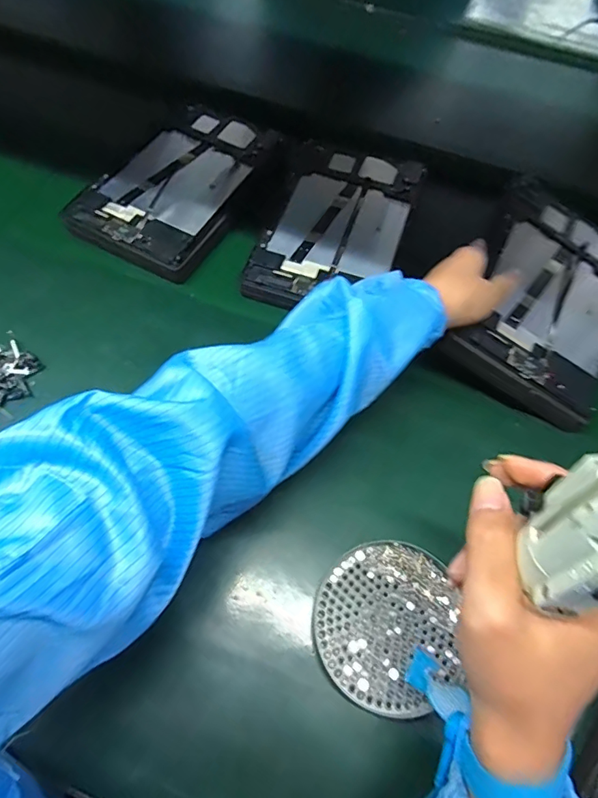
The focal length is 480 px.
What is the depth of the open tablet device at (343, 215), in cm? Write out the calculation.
Endpoints: (342, 152), (286, 309)
Physical size ≈ 18.9 cm
Apparent size = sqrt((342 - 286)^2 + (309 - 152)^2) = 167 px
Depth = focal length * physical size / apparent size = 480 * 18.9 / 167 = 54.3 cm
